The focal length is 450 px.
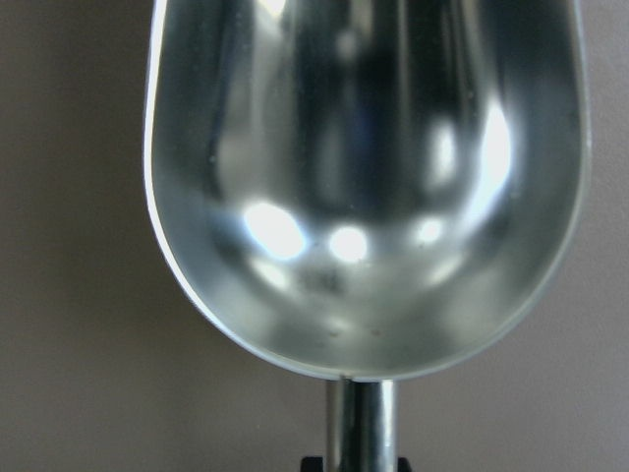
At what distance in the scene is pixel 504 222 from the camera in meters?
0.122

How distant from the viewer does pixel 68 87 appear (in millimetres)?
131

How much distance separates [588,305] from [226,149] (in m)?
0.136

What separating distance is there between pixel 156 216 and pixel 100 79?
5.1 cm

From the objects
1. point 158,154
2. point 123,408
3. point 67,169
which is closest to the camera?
point 158,154

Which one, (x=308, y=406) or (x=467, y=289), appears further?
(x=308, y=406)

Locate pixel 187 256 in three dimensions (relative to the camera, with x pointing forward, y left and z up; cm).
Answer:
(11.1, 3.1, -0.5)

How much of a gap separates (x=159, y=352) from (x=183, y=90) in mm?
91

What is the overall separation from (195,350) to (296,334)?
63mm

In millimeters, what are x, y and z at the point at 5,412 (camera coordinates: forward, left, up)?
(163, 112, -64)

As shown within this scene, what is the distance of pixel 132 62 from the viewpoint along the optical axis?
130 mm

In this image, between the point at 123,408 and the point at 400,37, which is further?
the point at 123,408

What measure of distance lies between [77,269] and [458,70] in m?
0.131

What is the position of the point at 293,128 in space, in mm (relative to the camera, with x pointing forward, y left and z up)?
(126, 6, 29)

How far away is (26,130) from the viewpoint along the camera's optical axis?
5.26 inches

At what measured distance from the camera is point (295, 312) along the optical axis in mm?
117

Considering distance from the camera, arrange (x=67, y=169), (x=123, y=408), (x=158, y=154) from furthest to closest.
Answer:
(x=123, y=408) → (x=67, y=169) → (x=158, y=154)

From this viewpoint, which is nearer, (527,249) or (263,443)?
(527,249)

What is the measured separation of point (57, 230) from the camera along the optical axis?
14.3 centimetres

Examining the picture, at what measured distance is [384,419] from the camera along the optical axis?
0.105 metres

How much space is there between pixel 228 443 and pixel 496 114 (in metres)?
0.147

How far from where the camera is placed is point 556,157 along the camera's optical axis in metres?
0.122

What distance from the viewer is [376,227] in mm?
127
